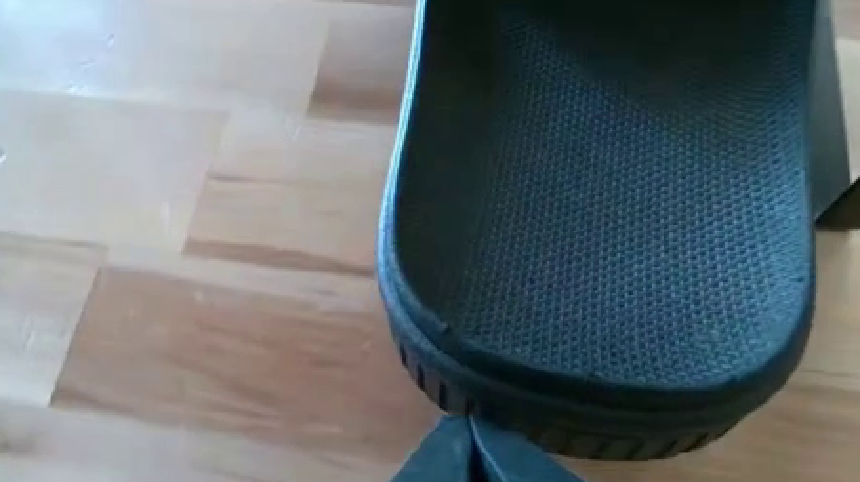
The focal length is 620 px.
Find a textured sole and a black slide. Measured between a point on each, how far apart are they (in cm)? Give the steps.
Textured sole: at (567, 437), depth ≈ 11.6 cm
Black slide: at (597, 244), depth ≈ 12.2 cm
Difference in the image plane ≈ 3.8 cm
Depth difference = 12.2 - 11.6 = 0.6 cm
Straight-line distance = √(difference in the image plane² + depth difference²) = √(3.8² + 0.6²) = 3.8 cm
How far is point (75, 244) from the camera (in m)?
0.166
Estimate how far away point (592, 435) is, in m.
0.114
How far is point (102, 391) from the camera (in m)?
0.150
